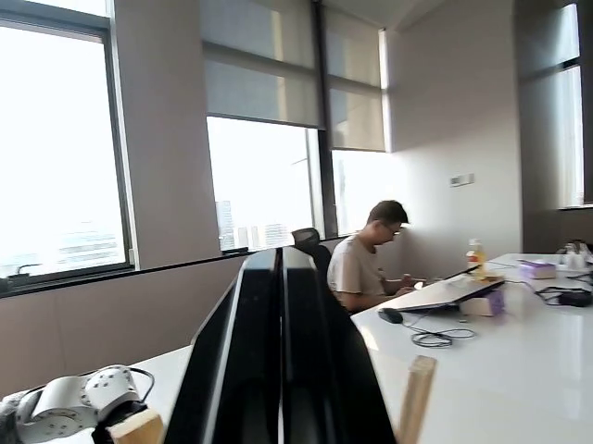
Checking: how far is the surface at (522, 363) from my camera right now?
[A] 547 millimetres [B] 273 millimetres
[A] 547 millimetres
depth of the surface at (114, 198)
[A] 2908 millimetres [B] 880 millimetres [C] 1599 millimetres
[C] 1599 millimetres
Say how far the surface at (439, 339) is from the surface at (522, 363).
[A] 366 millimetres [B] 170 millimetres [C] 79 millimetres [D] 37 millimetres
[B] 170 millimetres
